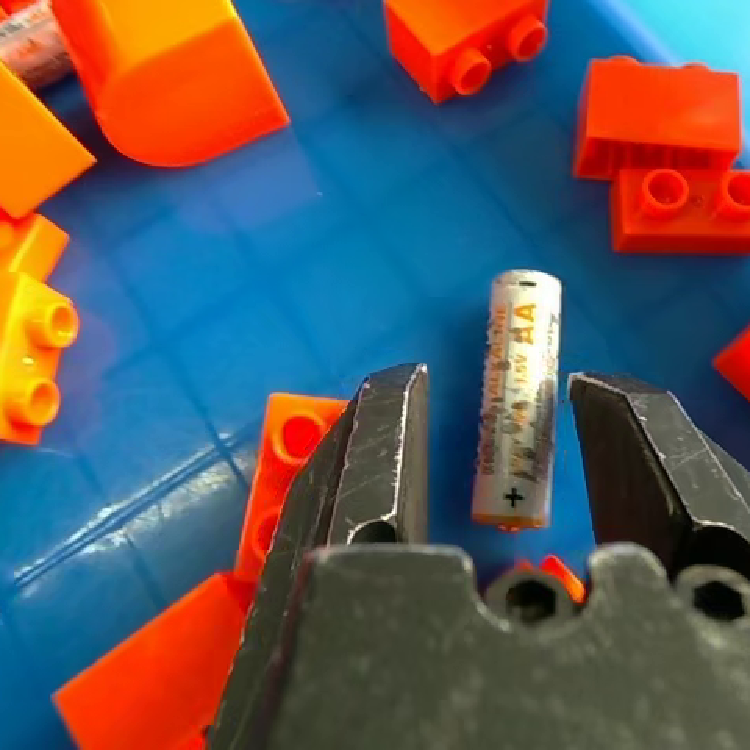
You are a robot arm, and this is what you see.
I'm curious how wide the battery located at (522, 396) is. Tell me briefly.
Best guess: 0.013 meters.
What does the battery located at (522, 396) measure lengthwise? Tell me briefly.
Maybe 0.049 meters.
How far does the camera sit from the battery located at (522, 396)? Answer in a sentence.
The depth is 0.114 meters.
